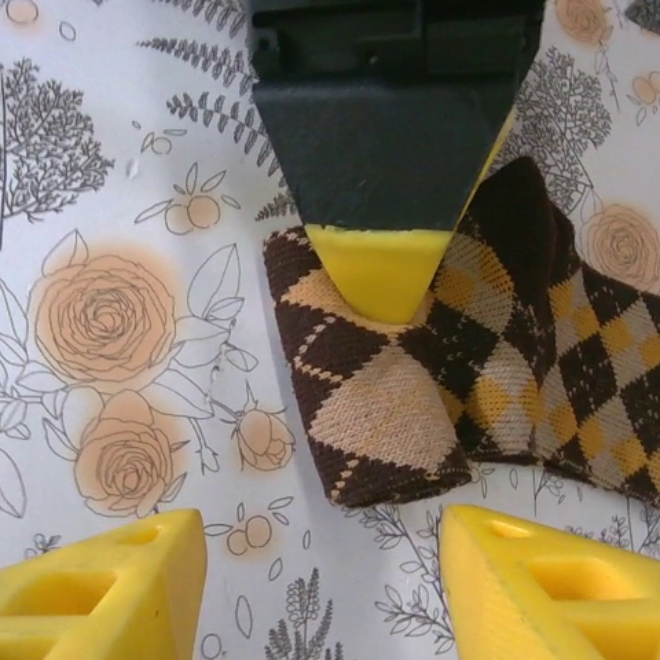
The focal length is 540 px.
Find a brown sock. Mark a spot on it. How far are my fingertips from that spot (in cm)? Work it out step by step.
Where the fingertips would meet: at (324, 534), depth: about 9.3 cm
Brown sock: at (535, 358), depth: about 16.3 cm
Ahead = object depth - fingertip depth = 16.3 - 9.3 = 7.0 cm
Right of the fingertips: about 6.5 cm
Down from the fingertips: about -2.7 cm
Total distance = sqrt(ahead^2 + right^2 + down^2) = sqrt(7.0^2 + 6.5^2 + (-2.7)^2) = 9.9 cm
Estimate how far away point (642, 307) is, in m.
0.20
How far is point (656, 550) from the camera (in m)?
0.19
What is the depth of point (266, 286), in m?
0.17
